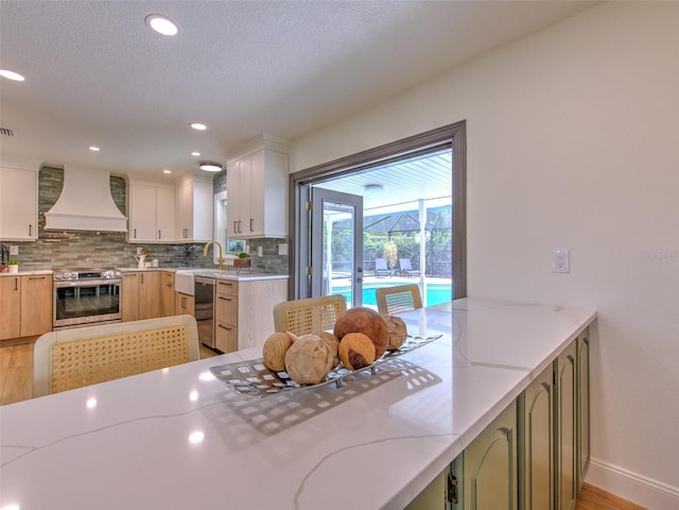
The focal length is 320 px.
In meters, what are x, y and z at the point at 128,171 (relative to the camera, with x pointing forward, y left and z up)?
(4.89, 3.17, 1.25)

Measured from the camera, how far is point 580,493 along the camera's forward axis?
1.58 meters

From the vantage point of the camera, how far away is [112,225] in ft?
16.2

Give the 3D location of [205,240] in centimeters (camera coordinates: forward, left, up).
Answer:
(493, 204, 22)

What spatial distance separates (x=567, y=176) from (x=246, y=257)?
10.9 ft

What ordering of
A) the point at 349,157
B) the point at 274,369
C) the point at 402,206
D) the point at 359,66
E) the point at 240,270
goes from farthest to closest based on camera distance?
the point at 402,206 > the point at 240,270 > the point at 349,157 > the point at 359,66 > the point at 274,369

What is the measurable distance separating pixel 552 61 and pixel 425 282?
5478 millimetres

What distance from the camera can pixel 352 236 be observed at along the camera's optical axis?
4.24 m

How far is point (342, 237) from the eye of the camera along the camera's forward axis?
14.0 feet

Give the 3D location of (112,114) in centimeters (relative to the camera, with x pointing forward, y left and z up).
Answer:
(286, 199, 124)

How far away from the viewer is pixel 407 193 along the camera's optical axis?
5.92 meters

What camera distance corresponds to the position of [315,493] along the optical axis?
41 centimetres

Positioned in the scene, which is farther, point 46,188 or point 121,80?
point 46,188

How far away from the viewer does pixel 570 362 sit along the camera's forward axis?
1.31 m

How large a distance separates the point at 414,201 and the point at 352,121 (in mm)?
4101

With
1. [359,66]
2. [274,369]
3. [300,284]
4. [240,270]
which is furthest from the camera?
[240,270]

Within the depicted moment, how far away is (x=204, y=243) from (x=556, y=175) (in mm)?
4955

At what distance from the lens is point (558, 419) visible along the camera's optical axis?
1.15 meters

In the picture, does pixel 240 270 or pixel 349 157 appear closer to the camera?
pixel 349 157

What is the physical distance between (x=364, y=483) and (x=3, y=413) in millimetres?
690

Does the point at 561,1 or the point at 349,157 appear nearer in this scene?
the point at 561,1

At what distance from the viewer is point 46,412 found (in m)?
0.61

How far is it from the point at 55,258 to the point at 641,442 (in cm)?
649
